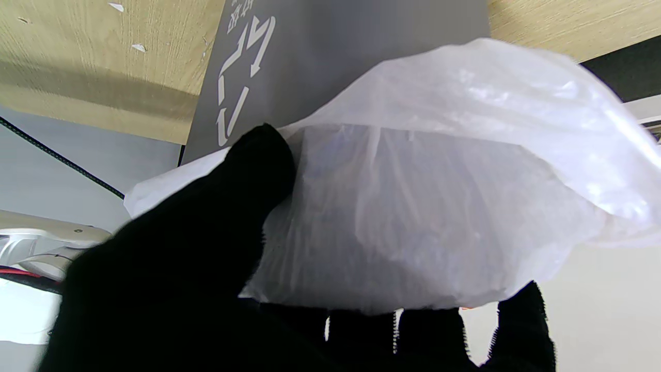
- In terms of depth, which comes first from the camera: the surface at column 131, row 54 or the surface at column 625, row 93?
- the surface at column 625, row 93
- What's the z-distance of the surface at column 579, row 354 from the camera? (Unit: cm)
- 27.0 cm
- the depth at the surface at column 601, row 65? (Unit: cm)
- 29.9 cm
- depth of the surface at column 44, row 268
(Unit: cm)
- 24.5 cm
- Tell me the distance from the camera to the surface at column 634, row 76. (Unit: cm)
- 27.6 cm
- Give an estimate of the distance between the surface at column 131, row 54 and the surface at column 634, row 76. (Unit: cm)
- 57.9 cm
